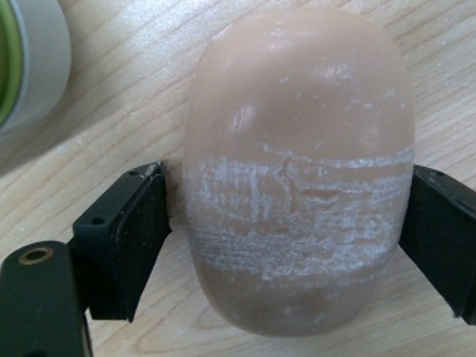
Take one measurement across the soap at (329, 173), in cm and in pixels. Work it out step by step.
Actual size ≈ 5.1 cm
Endpoints: (183, 173), (411, 173)
Size in pixels = 411 − 183 = 228 px
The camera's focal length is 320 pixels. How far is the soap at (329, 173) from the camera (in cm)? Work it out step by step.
Distance from the camera = focal length × actual size / size in pixels = 320 × 5.1 / 228 = 7.2 cm
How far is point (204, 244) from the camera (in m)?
0.075
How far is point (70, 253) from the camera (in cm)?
6.5
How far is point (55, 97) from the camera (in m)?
0.080
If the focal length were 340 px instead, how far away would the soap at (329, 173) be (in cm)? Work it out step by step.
Distance from the camera = focal length × actual size / size in pixels = 340 × 5.1 / 228 = 7.6 cm
